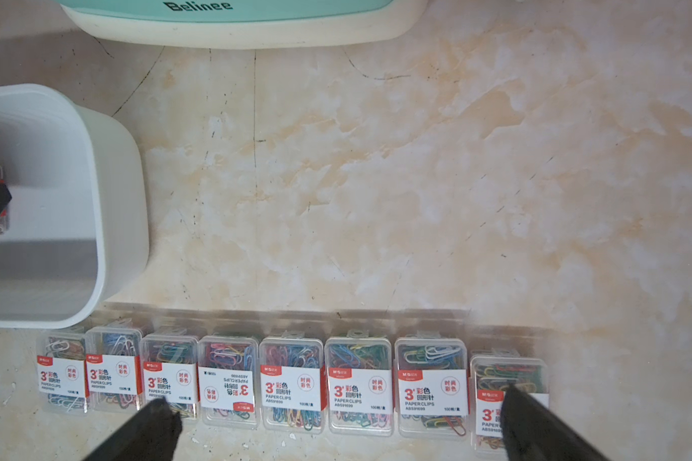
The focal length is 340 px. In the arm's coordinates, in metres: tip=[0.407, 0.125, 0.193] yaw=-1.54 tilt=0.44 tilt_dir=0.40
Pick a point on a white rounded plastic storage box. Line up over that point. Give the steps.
White rounded plastic storage box: at (68, 252)
Where the gripper would land: (379, 277)
Offset right in the picture ≈ -0.289 m
Offset up in the picture ≈ 0.012 m
Picture right, in the arm's axes = (cos(yaw), sin(yaw)) = (cos(-1.54), sin(-1.54)) = (0.031, -1.000)
Picture up, in the arm's axes = (-sin(yaw), cos(yaw)) = (1.000, 0.031)
Move = offset right × picture right + offset up × picture up = -0.289 × (0.031, -1.000) + 0.012 × (1.000, 0.031) = (0.003, 0.289) m
Goal = tip + move = (0.407, 0.125) + (0.003, 0.289) = (0.410, 0.414) m
Length of the move = √(0.003² + 0.289²) = 0.289 m
Already lined up (within 0.02 m)? 0.289 ≥ 0.02, so no
